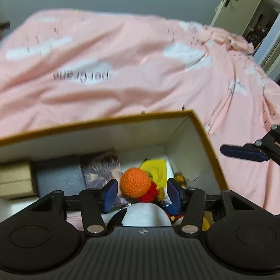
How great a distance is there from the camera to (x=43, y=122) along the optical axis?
271 millimetres

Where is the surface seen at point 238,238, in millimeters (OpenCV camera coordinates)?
(36, 37, 43)

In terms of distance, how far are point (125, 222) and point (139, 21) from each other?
22.45 inches

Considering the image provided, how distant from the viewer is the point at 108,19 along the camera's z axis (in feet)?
1.370

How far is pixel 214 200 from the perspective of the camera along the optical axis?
0.090 m

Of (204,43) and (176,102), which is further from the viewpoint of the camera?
(204,43)

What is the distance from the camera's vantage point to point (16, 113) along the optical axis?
0.809ft

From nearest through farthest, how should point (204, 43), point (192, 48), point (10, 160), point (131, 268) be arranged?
point (131, 268)
point (10, 160)
point (192, 48)
point (204, 43)

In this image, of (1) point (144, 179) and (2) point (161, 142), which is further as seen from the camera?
(2) point (161, 142)

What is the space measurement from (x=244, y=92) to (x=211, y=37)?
0.504 meters

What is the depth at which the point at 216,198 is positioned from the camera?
9.0 centimetres

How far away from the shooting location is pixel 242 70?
63.7 cm

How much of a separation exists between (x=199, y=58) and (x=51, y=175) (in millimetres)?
599

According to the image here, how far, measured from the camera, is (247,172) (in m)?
0.240

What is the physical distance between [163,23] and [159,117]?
82.5cm

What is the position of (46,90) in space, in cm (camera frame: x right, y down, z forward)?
(-19.8, -10.6, 28.6)

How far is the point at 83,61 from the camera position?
35.4 centimetres
